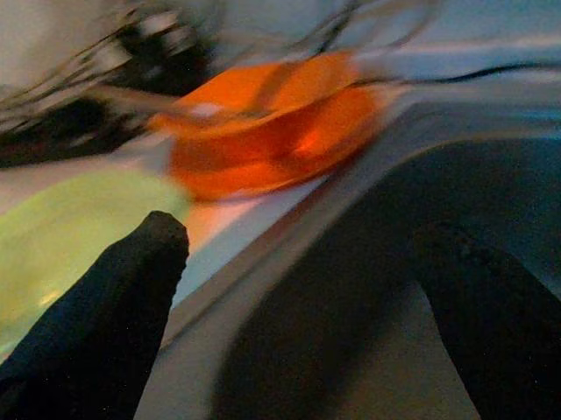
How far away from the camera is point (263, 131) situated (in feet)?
0.92

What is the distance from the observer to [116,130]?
50.1cm

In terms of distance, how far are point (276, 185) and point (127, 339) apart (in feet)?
0.76

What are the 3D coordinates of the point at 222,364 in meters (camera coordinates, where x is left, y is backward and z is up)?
(0.033, -0.196, -0.089)

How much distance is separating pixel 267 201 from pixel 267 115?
0.07 m

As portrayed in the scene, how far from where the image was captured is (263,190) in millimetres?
294

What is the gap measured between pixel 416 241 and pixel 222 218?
208 mm

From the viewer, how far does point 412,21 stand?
385mm

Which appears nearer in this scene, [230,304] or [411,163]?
[230,304]

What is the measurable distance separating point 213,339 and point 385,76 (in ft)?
1.19

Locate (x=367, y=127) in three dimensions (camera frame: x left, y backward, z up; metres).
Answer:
(-0.085, -0.342, 0.076)

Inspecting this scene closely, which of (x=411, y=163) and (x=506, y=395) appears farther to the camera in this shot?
(x=411, y=163)

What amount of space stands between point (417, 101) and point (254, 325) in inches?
11.15

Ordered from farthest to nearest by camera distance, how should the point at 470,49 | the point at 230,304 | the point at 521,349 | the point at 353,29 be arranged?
the point at 353,29 → the point at 470,49 → the point at 230,304 → the point at 521,349

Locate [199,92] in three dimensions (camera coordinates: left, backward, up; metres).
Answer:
(0.093, -0.402, 0.129)

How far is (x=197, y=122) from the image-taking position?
338 millimetres

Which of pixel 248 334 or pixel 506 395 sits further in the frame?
pixel 248 334

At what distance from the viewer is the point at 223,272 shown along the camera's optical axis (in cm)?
23.1

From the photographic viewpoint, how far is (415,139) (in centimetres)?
32.0

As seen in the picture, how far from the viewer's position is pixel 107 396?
2.40 inches

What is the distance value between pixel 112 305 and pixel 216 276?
0.17m

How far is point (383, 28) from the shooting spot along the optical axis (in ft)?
1.34

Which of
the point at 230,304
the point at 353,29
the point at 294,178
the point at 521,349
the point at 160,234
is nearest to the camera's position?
the point at 521,349
